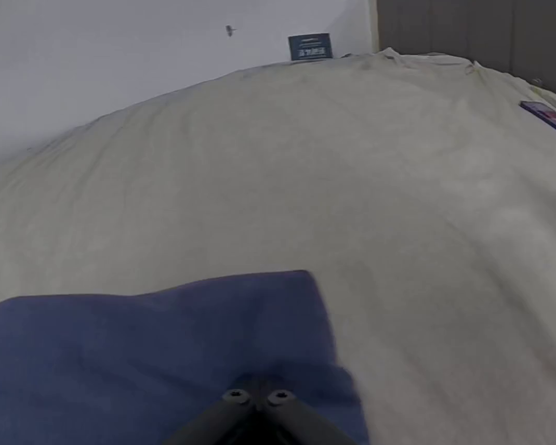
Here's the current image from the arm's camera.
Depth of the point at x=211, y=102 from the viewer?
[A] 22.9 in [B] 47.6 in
A

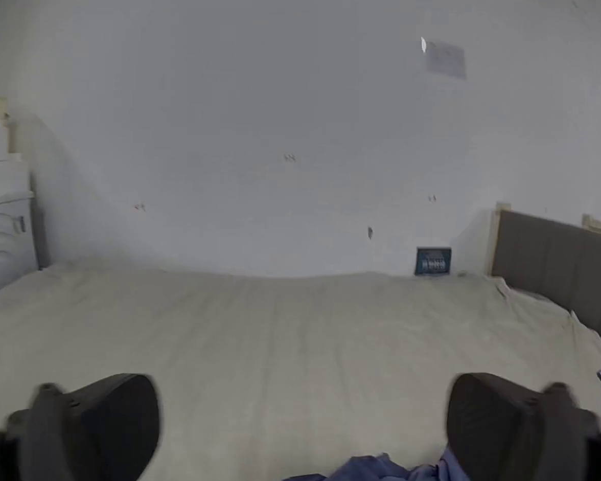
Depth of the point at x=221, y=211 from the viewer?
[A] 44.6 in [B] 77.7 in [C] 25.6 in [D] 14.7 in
A

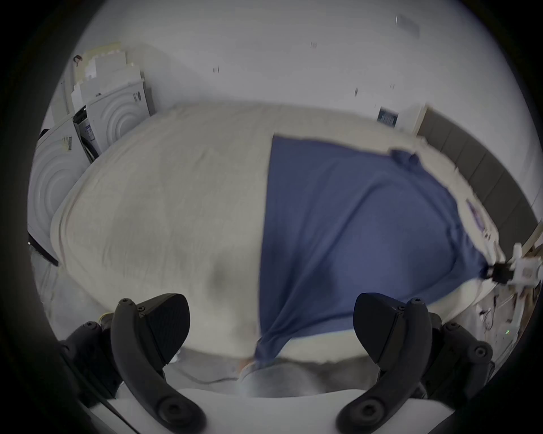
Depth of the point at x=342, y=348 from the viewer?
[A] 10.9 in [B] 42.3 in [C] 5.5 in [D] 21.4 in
C

